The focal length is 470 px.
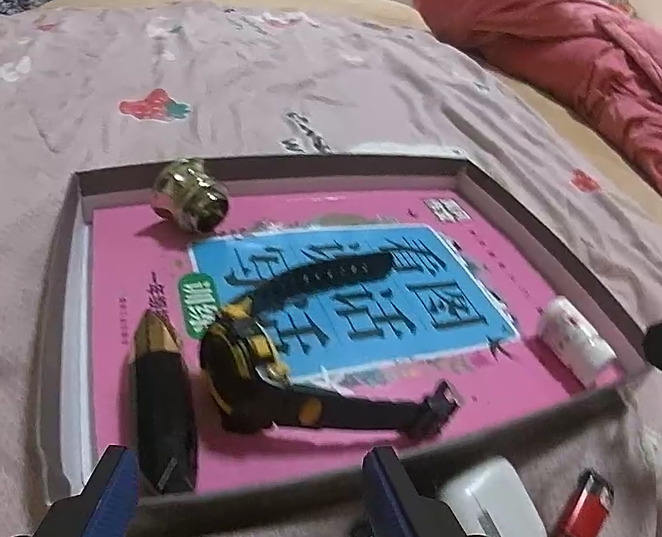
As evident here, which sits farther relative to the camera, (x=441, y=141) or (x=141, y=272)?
(x=441, y=141)

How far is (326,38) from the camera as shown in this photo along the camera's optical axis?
0.72 metres

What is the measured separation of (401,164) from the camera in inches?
14.34

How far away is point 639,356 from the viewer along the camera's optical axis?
9.35 inches

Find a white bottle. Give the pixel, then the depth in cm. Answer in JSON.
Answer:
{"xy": [578, 340], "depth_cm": 23.1}

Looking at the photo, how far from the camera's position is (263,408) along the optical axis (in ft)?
0.55

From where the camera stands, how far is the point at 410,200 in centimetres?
36.3

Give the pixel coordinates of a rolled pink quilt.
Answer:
(647,106)

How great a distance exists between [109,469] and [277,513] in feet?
0.25

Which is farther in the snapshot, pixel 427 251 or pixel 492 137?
pixel 492 137

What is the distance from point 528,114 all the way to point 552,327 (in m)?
0.53

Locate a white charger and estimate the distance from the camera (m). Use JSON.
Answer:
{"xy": [497, 502], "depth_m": 0.165}

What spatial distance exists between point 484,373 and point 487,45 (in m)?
1.01

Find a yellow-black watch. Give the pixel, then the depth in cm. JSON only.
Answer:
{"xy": [255, 367], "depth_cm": 16.1}

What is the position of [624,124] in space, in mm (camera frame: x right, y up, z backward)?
(548, 280, -729)

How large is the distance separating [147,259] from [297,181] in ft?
0.42

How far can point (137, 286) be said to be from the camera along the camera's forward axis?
9.32 inches

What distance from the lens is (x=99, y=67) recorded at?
495 millimetres

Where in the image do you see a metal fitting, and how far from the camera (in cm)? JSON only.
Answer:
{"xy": [191, 197], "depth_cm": 26.2}

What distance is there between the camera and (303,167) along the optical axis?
334 mm

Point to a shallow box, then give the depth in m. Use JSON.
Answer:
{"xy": [503, 210], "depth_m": 0.349}

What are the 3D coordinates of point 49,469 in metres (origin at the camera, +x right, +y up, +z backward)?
(-0.089, -0.063, -0.122)

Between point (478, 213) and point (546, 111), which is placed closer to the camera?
point (478, 213)
